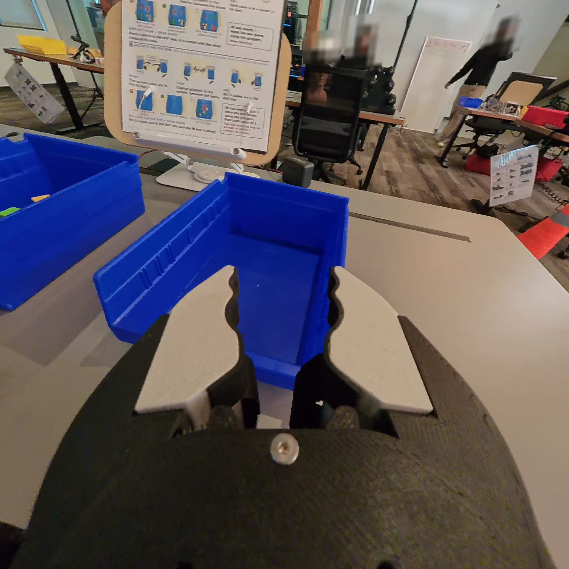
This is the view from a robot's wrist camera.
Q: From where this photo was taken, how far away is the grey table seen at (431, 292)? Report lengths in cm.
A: 39.8 centimeters.
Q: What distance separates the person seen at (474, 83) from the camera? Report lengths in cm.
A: 357.8 centimeters.
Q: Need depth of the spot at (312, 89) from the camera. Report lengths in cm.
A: 178.0 centimeters.
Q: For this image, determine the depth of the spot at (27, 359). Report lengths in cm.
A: 24.6 centimeters.
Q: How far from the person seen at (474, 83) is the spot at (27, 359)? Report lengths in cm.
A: 550.7 centimeters.
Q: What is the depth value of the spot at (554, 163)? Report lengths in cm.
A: 335.2 centimeters.
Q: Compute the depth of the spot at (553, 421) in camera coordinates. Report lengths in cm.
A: 26.5 centimeters.
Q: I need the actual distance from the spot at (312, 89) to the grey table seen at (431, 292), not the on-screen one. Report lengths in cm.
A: 201.4 centimeters.
